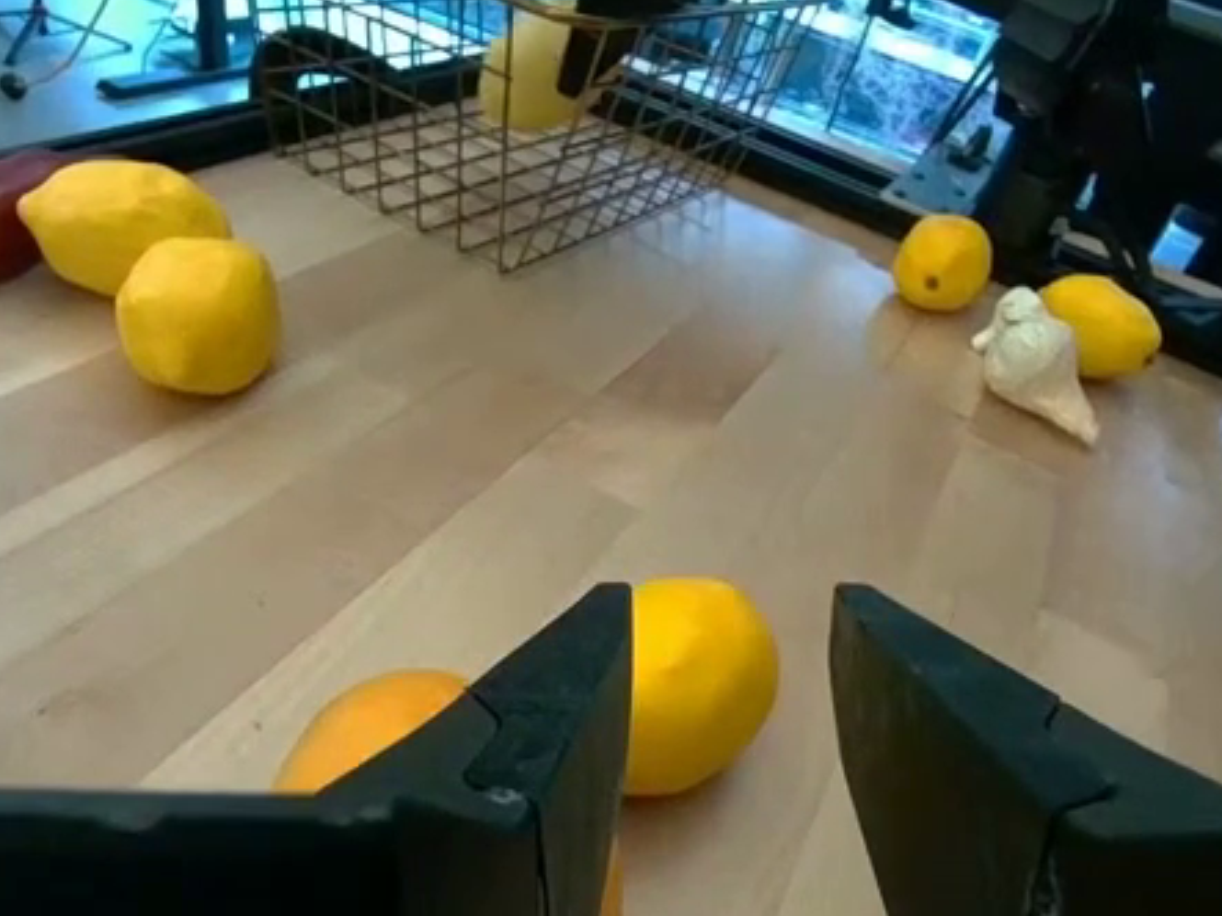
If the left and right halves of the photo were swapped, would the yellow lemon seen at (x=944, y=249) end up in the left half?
yes

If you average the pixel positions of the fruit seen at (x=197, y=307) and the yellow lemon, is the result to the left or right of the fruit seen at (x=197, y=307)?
right

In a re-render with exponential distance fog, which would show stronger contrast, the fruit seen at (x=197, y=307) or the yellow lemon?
the fruit

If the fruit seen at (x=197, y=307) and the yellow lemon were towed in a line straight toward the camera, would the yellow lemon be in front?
no

